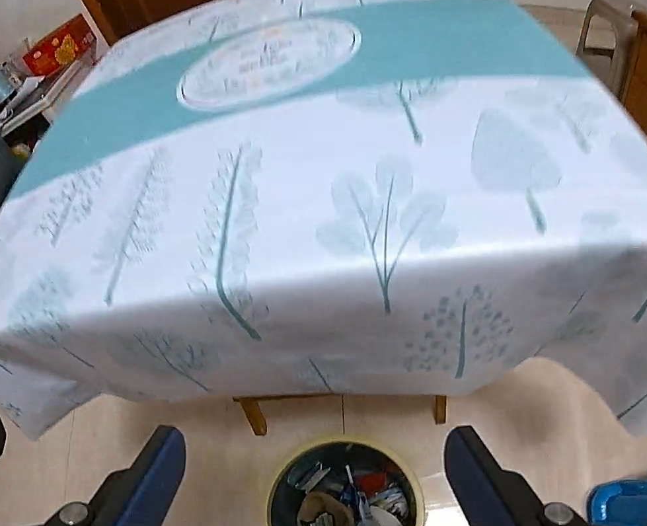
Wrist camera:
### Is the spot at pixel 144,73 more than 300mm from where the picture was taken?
yes

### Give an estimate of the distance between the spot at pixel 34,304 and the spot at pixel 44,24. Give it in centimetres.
229.0cm

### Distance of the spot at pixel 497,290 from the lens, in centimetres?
21.4cm

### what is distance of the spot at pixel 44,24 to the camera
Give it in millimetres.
1546mm

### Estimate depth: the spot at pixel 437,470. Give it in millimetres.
696mm

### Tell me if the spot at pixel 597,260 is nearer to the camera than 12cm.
no

